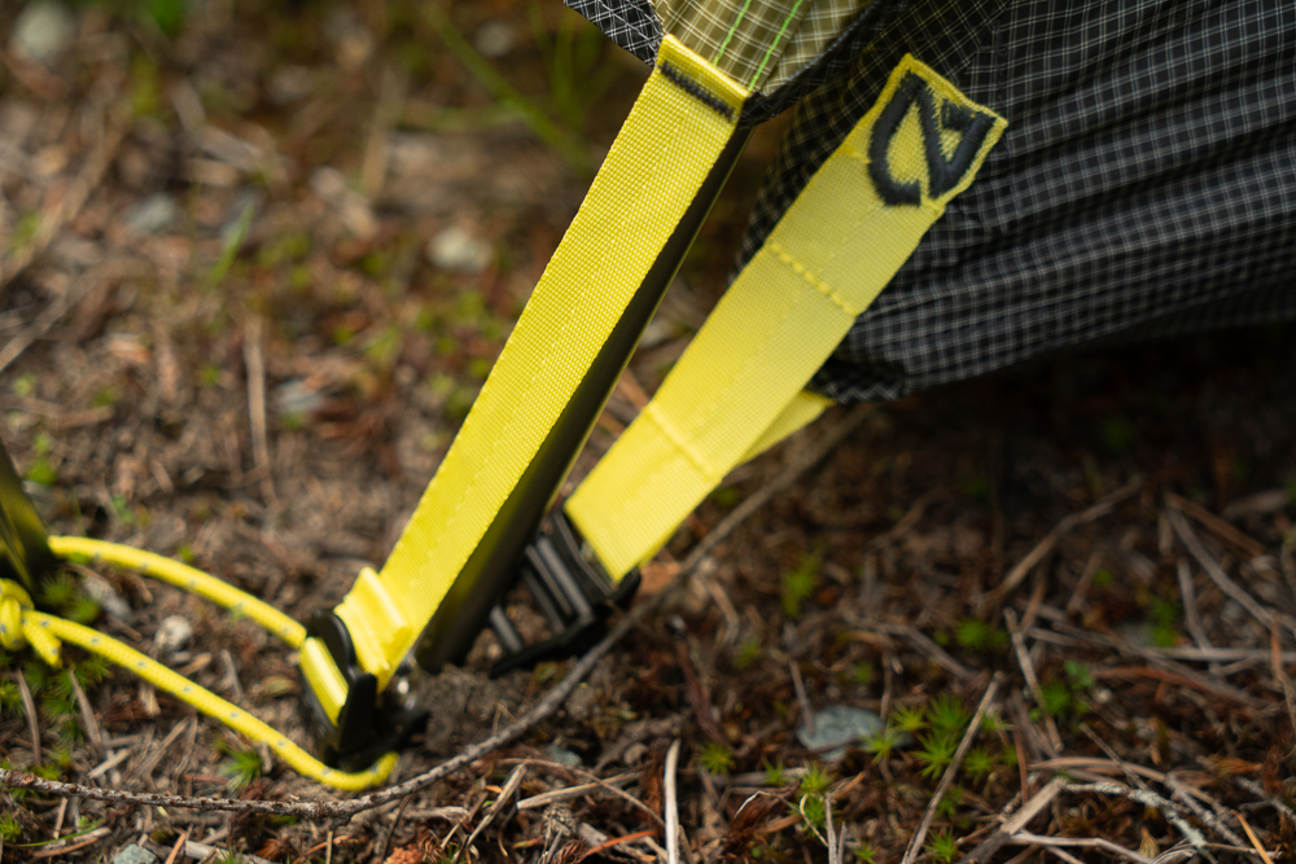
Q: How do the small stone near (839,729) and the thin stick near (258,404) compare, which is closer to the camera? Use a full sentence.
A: Of the small stone near (839,729) and the thin stick near (258,404), nearest the camera position is the small stone.
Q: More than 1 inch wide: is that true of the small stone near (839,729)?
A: nope
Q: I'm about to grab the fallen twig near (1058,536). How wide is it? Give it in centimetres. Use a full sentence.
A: The fallen twig near (1058,536) is approximately 0.3 centimetres in width.
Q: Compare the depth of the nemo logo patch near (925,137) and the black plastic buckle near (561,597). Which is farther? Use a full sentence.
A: Of the nemo logo patch near (925,137) and the black plastic buckle near (561,597), the more distant from the viewpoint is the black plastic buckle.
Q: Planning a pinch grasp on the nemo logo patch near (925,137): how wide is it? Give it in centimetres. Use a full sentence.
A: The width of the nemo logo patch near (925,137) is 2.5 centimetres.
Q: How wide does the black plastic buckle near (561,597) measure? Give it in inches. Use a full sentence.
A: The black plastic buckle near (561,597) is roughly 0.9 inches across.
